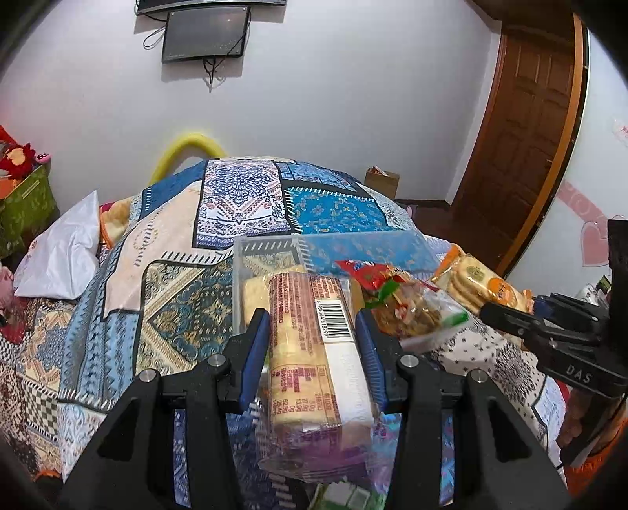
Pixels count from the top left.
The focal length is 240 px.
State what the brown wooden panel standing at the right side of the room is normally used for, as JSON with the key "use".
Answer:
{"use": "closing off or opening a doorway"}
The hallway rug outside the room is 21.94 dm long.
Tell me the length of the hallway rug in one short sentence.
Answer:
The hallway rug is 21.94 dm long.
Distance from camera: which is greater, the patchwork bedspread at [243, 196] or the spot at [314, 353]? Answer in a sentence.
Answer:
As for the patchwork bedspread at [243, 196] and the spot at [314, 353], the farther away is the patchwork bedspread.
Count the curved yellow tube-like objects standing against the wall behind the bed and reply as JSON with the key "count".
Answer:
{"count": 1}
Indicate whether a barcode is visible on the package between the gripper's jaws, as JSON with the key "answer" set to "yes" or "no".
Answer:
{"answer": "yes"}
